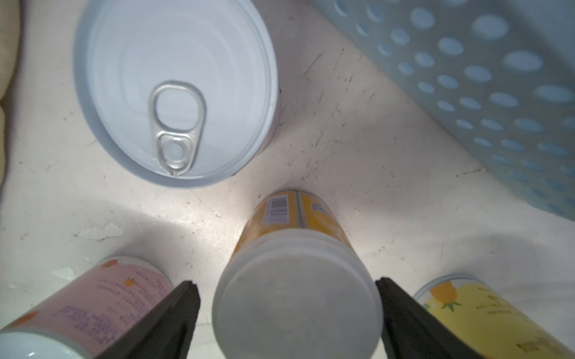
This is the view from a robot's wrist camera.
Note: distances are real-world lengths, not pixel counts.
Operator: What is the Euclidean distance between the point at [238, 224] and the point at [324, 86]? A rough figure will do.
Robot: 4 inches
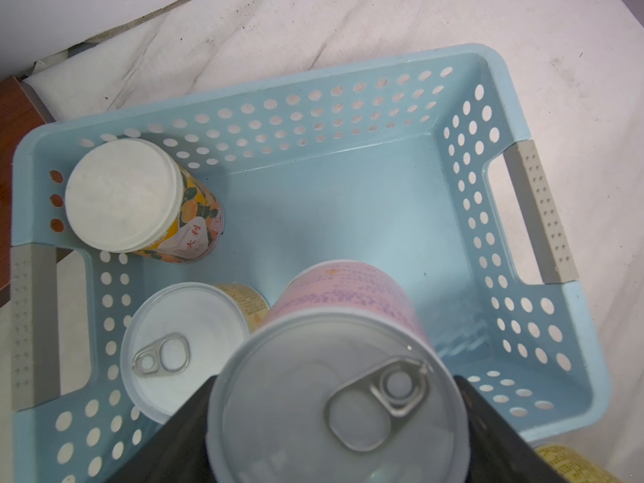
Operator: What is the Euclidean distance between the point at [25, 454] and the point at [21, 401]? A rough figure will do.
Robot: 1 inch
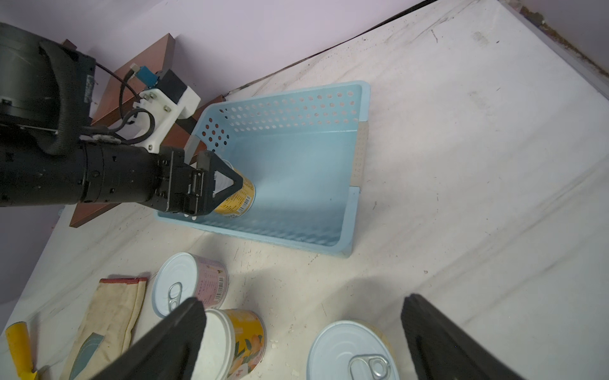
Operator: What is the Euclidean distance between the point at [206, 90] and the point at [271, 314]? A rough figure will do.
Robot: 20 inches
